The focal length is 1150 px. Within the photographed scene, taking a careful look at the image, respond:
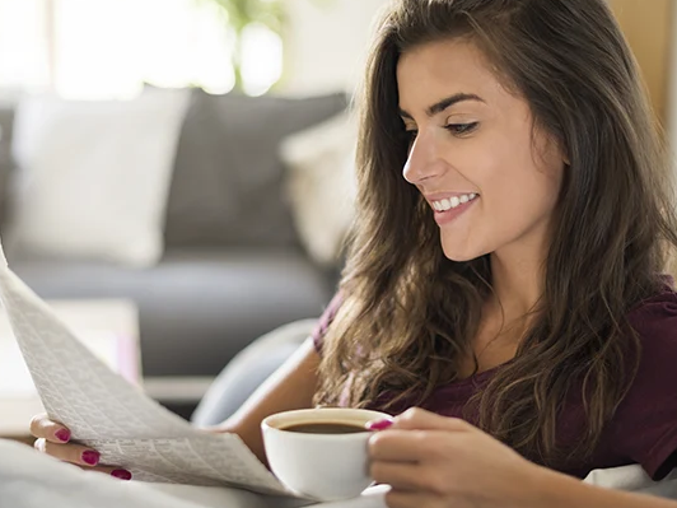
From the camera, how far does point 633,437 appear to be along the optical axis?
1.11 metres

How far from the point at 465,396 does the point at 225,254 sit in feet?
7.38

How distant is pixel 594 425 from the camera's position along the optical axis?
114cm

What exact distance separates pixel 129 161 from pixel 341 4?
223 centimetres

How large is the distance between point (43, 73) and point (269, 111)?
2.24 meters

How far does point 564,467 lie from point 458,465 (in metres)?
0.35

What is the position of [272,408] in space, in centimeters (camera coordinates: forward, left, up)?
(151, 9, -20)

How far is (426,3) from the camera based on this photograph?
4.46 feet

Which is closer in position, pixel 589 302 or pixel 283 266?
pixel 589 302

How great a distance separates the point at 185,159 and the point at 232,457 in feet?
8.91

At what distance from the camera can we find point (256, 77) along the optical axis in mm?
5520

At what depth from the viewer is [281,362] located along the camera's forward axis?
6.74ft

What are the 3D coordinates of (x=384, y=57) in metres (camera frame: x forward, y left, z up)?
(1.43, -0.06, 0.24)

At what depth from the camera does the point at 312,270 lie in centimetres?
336

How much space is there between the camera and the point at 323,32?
213 inches

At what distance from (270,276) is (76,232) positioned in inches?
24.0

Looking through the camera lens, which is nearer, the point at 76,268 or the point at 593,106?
the point at 593,106

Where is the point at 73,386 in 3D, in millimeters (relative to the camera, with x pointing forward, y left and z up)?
(917, 212, -106)

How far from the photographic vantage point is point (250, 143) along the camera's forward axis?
3.62m

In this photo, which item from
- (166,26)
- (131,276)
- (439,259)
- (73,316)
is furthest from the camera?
(166,26)

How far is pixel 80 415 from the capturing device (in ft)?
3.26

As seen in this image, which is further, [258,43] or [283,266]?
[258,43]

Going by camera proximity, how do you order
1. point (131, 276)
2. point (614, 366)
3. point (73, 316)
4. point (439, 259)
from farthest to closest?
point (131, 276), point (73, 316), point (439, 259), point (614, 366)
